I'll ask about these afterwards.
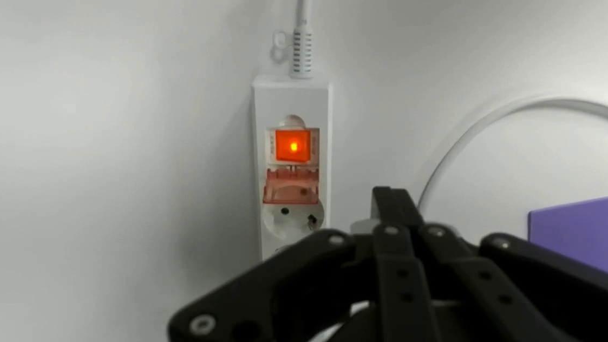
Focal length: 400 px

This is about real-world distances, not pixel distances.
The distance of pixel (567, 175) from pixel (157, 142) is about 304mm.
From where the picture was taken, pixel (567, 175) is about 289mm away.
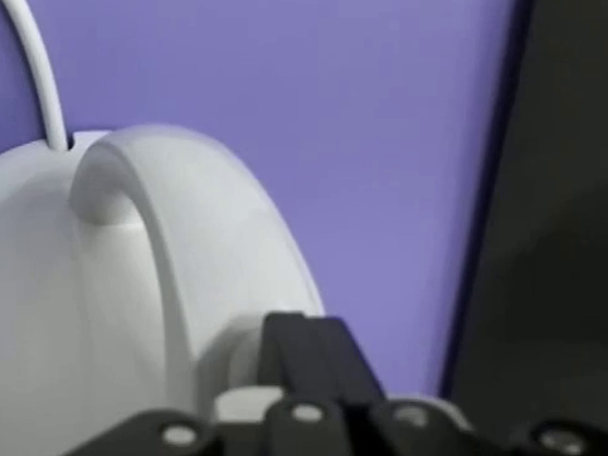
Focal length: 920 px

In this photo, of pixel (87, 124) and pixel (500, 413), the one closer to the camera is pixel (87, 124).
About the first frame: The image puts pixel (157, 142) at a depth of 292mm.
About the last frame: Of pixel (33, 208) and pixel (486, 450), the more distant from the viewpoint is pixel (33, 208).
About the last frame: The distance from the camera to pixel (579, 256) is 452mm.
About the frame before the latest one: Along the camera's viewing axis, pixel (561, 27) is 256mm out.
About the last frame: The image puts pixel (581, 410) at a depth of 533mm.
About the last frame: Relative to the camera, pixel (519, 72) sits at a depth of 370mm.
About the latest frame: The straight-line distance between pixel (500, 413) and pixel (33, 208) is 312mm.
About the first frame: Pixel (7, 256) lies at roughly 327mm from the camera.
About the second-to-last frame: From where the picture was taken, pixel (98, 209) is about 311mm away.
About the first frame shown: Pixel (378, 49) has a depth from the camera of 265mm.
